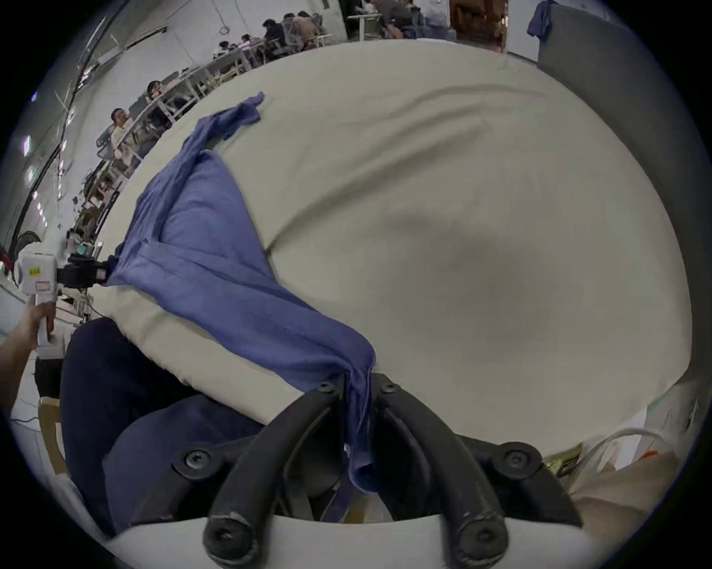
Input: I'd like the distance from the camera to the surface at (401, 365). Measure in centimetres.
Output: It's 12.6 cm away.
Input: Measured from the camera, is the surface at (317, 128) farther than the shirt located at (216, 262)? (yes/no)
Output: Yes.
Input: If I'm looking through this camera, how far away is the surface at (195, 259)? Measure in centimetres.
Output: Close to 17.0 cm.
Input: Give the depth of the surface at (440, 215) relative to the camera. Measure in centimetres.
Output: 15.5 cm, roughly.
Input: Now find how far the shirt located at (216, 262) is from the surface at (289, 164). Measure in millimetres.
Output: Roughly 143 mm.
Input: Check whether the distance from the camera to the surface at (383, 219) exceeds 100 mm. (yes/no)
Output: Yes.
